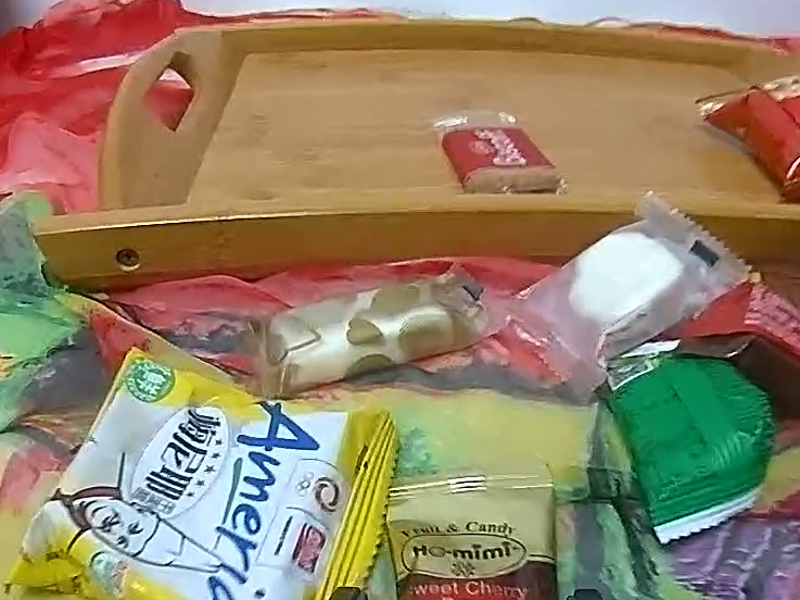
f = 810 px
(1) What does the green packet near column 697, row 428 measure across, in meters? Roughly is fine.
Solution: 0.04 m
